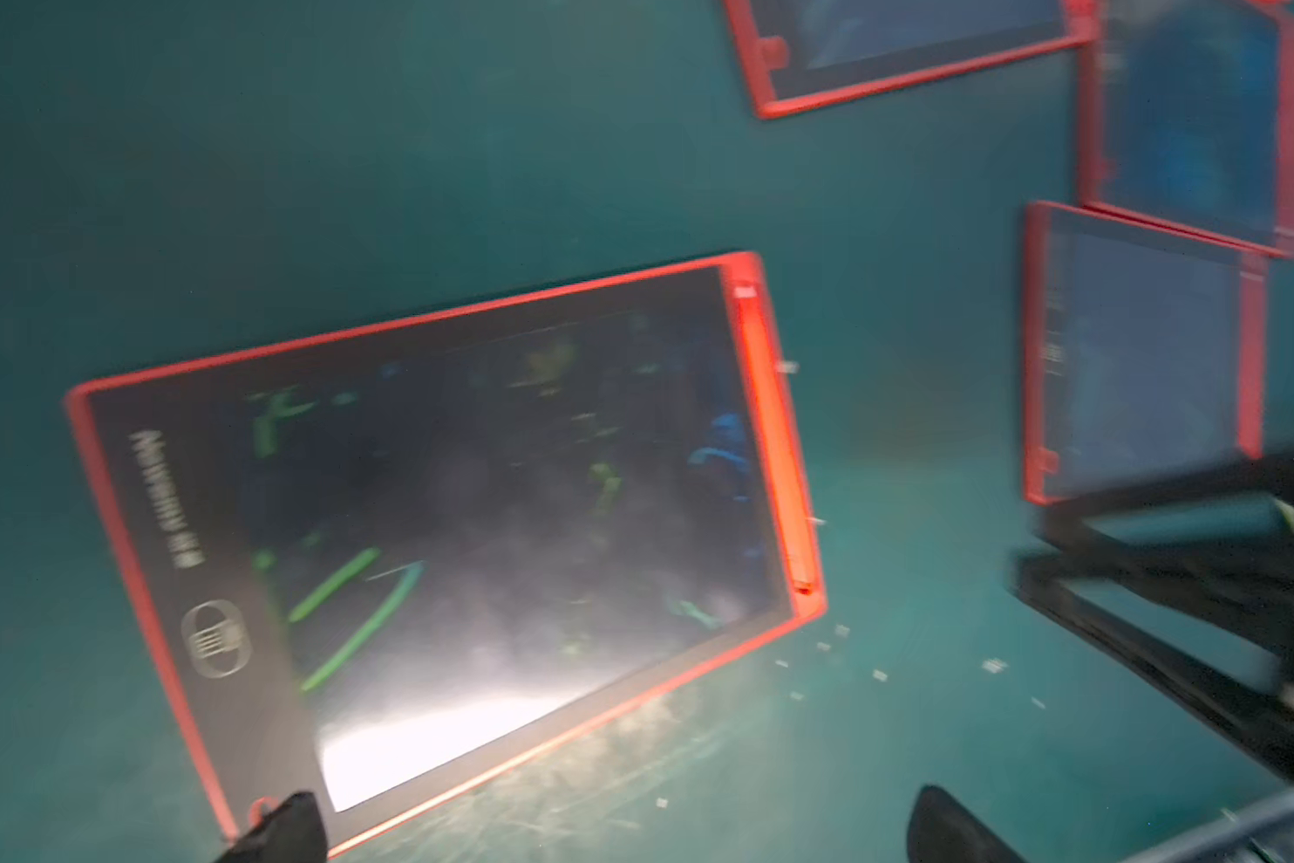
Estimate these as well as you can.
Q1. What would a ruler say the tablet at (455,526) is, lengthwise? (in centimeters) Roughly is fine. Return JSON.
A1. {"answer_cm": 22}

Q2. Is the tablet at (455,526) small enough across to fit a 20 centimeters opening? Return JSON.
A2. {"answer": true}

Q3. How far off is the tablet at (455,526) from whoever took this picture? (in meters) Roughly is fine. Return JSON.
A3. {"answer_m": 0.19}

